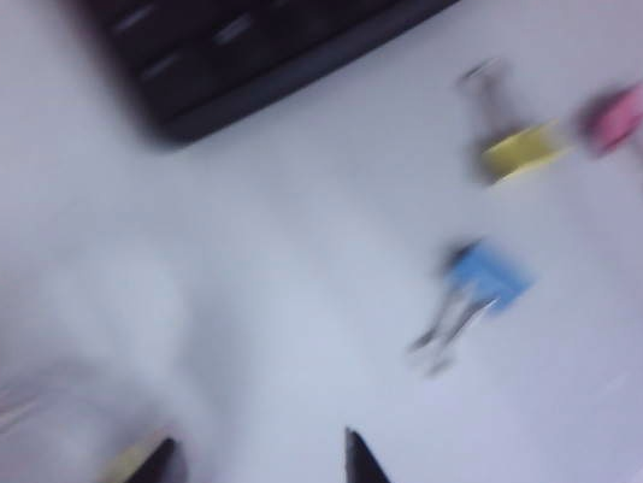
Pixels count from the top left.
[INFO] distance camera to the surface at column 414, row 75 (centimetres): 21.9
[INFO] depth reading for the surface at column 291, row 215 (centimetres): 20.6
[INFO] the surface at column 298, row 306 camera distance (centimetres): 20.2
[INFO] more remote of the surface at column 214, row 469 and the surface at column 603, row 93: surface at column 603, row 93
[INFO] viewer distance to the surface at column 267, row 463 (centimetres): 19.3
